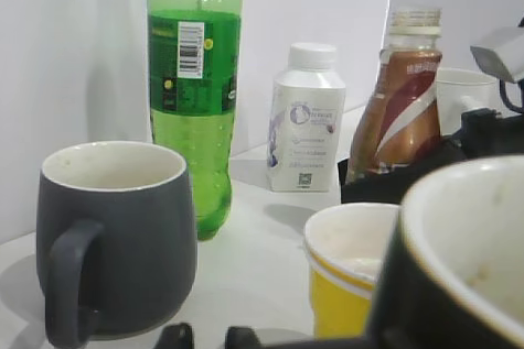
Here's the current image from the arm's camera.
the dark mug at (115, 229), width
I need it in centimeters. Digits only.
8.5

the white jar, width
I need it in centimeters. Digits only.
5.8

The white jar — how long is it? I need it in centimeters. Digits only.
12.4

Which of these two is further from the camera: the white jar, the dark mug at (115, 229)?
white jar

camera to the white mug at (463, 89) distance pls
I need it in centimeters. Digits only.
49.3

